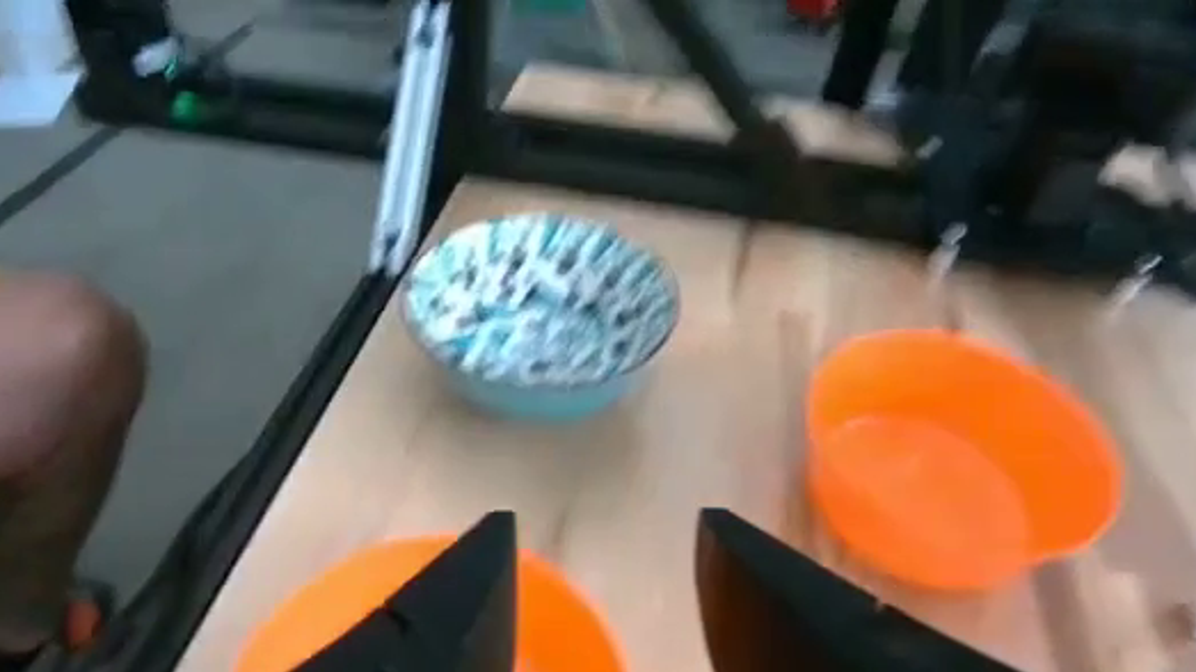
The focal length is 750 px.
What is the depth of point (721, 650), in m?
0.092
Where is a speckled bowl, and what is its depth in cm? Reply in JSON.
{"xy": [538, 298], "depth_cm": 38.2}
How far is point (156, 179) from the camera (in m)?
1.630
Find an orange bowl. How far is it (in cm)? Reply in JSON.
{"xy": [966, 460], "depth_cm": 34.3}
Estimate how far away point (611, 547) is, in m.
0.310
